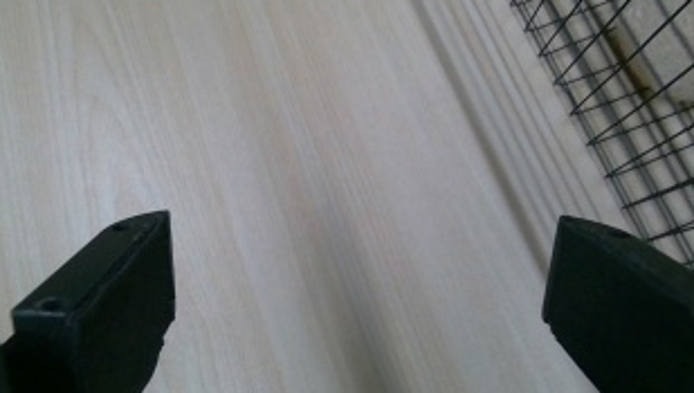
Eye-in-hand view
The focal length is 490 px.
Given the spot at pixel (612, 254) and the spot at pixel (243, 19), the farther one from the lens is the spot at pixel (243, 19).
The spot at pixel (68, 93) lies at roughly 19.5 centimetres from the camera.
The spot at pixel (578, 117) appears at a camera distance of 19.6 centimetres.
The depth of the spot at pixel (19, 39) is 20.2 centimetres.
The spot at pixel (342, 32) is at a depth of 20.5 centimetres.
